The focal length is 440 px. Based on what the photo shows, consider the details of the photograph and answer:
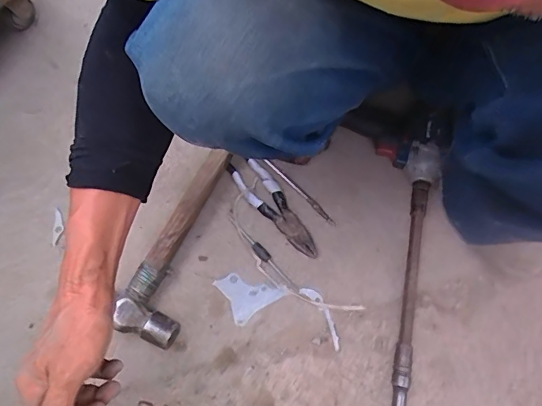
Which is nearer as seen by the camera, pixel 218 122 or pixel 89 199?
pixel 218 122

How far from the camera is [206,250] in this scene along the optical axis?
0.61 meters

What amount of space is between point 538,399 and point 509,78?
0.44 m

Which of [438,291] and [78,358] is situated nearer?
[78,358]

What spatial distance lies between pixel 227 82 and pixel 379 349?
0.41 metres

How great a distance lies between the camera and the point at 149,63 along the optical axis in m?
0.30

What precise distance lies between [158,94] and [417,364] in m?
0.45

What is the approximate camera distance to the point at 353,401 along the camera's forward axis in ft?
1.74

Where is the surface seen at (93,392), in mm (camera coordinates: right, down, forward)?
(-165, 176, 406)

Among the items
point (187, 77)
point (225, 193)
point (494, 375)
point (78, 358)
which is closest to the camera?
point (187, 77)

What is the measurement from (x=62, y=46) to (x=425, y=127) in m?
0.61

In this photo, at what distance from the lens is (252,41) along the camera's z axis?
27.7 cm

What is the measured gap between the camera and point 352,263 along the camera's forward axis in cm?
58.4

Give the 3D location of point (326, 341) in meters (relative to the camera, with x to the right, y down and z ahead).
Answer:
(0.071, 0.176, 0.553)

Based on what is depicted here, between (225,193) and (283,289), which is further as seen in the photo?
(225,193)

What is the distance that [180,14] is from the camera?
0.933 ft

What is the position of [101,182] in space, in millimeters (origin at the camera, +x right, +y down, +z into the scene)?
(-147, -18, 379)

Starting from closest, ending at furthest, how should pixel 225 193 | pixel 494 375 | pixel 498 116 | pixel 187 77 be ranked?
pixel 498 116 → pixel 187 77 → pixel 494 375 → pixel 225 193

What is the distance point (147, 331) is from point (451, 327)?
380mm

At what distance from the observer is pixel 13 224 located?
625mm

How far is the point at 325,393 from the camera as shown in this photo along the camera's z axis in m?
0.53

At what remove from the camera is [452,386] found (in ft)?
1.75

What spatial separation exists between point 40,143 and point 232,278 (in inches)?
14.09
